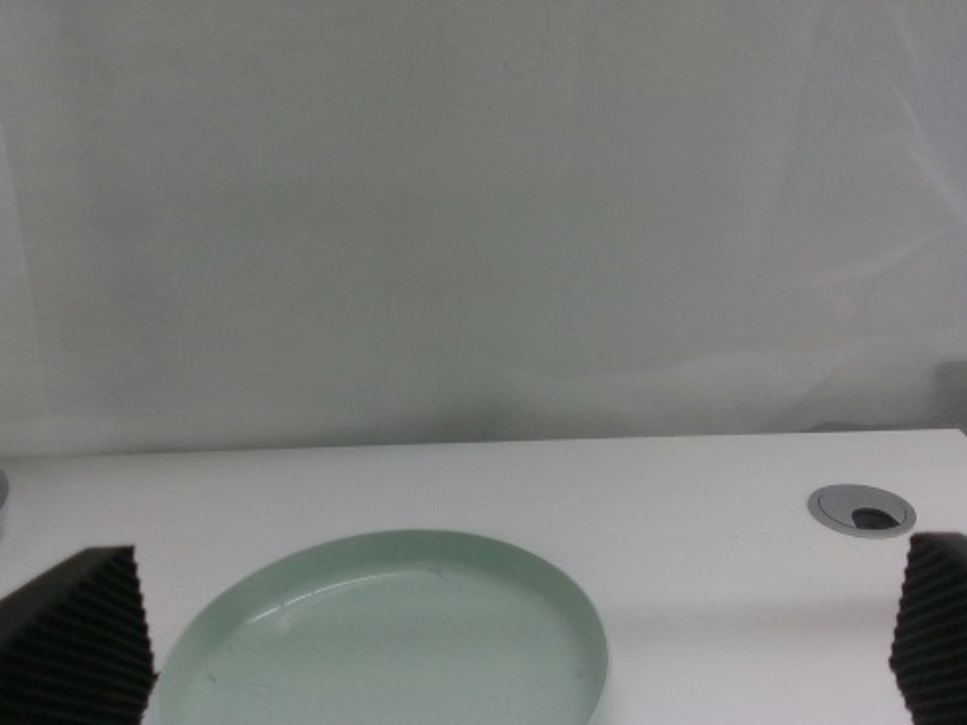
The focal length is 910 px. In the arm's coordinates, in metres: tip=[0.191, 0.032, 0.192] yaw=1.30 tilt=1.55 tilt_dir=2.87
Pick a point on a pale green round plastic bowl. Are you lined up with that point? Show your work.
Pale green round plastic bowl: at (403, 627)
Going straight down, the gripper lands: below the picture
Error right in the picture ≈ -0.043 m
Error up in the picture ≈ 0.253 m
Picture right, in the arm's axes = (cos(yaw), sin(yaw)) = (cos(1.30), sin(1.30)) = (0.267, 0.964)
Picture up, in the arm's axes = (-sin(yaw), cos(yaw)) = (-0.964, 0.267)
Move = error right × picture right + error up × picture up = -0.043 × (0.267, 0.964) + 0.253 × (-0.964, 0.267) = (-0.255, 0.026) m
Target = tip + move = (0.191, 0.032) + (-0.255, 0.026) = (-0.064, 0.058) m
Length of the move = √((-0.255)² + 0.026²) = 0.256 m
Lined up (within 0.02 m)? 0.256 ≥ 0.02, so no
